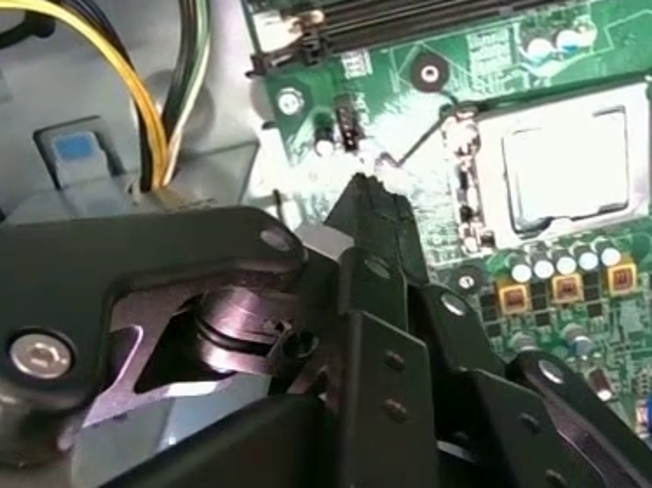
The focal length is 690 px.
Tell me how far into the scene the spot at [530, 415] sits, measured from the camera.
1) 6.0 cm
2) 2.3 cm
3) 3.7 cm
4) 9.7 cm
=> 4
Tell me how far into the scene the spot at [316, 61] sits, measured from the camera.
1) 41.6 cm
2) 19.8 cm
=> 2
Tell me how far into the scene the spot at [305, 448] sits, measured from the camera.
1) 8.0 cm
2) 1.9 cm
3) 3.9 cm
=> 1
